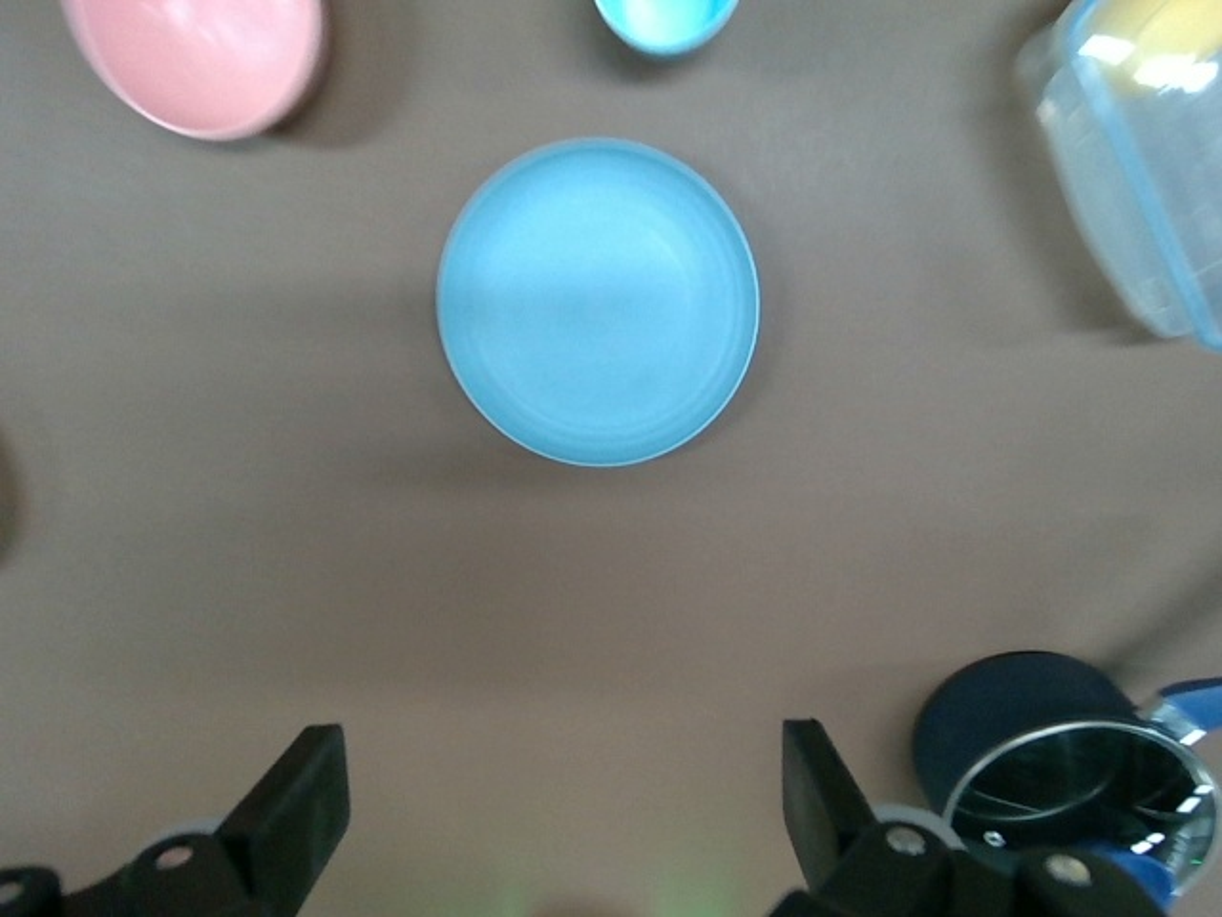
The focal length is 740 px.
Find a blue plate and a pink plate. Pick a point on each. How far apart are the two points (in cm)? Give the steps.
Blue plate: pixel (600, 287), depth ≈ 47.4 cm
Pink plate: pixel (210, 67), depth ≈ 44.1 cm
Offset across the image ≈ 26.6 cm
Depth offset = 47.4 - 44.1 = 3.3 cm
Straight-line distance = √(offset across the image² + depth offset²) = √(26.6² + 3.3²) = 26.8 cm
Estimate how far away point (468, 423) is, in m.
0.51
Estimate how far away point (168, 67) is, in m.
0.43
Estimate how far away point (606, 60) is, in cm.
43.3
